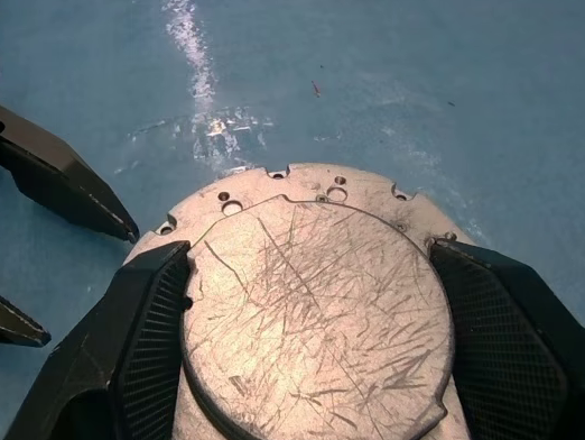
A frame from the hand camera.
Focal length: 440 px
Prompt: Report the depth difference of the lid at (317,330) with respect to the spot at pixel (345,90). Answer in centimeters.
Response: -12.4 cm.

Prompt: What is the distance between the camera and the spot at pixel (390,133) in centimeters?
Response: 19.4 cm.

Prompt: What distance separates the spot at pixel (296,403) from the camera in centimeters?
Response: 7.7 cm.

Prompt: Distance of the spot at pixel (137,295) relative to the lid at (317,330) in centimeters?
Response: 3.4 cm.

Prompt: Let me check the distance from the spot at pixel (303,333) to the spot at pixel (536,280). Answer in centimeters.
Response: 4.2 cm.

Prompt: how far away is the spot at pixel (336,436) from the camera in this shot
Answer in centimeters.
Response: 7.4 cm.

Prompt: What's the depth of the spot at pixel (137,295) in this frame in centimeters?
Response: 7.6 cm.

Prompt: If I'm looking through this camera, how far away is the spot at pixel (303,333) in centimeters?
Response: 8.5 cm.

